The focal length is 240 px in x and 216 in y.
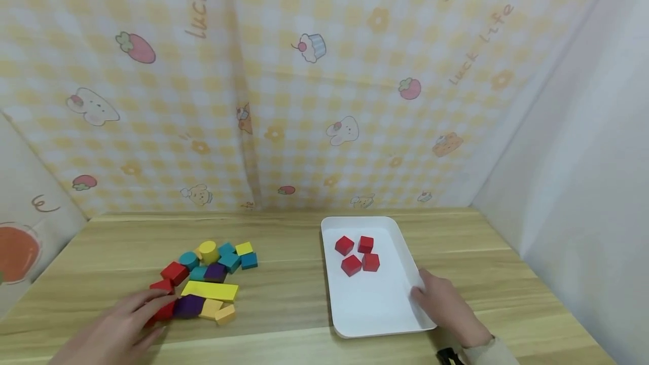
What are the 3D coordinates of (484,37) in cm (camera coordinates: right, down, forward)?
(26.8, -27.5, 40.5)

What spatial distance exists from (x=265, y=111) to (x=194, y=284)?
361 millimetres

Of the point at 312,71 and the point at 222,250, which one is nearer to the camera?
the point at 312,71

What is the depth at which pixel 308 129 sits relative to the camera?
0.442 meters

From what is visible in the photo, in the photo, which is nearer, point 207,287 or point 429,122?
point 207,287

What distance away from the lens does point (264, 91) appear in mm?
372

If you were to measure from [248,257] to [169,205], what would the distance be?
0.832 feet

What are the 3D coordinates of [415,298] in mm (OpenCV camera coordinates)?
(162, 239, 437)

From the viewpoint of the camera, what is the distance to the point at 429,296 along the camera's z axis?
0.408m

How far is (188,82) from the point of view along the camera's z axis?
1.194ft

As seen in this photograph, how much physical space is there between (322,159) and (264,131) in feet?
0.456

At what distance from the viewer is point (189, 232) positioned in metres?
0.524

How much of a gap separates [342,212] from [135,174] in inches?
18.73

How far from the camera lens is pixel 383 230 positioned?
1.829ft

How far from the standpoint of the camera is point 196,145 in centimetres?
45.0

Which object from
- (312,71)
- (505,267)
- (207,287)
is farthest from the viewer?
(505,267)

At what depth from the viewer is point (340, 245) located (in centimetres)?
52.5

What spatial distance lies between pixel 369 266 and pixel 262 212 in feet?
0.979

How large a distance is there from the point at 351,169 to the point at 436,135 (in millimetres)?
205

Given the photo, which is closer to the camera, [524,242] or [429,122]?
[429,122]

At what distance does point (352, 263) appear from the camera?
1.585ft

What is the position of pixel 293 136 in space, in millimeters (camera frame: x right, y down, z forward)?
(-66, -94, 444)

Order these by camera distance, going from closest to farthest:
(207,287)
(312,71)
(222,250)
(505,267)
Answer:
(312,71)
(207,287)
(222,250)
(505,267)
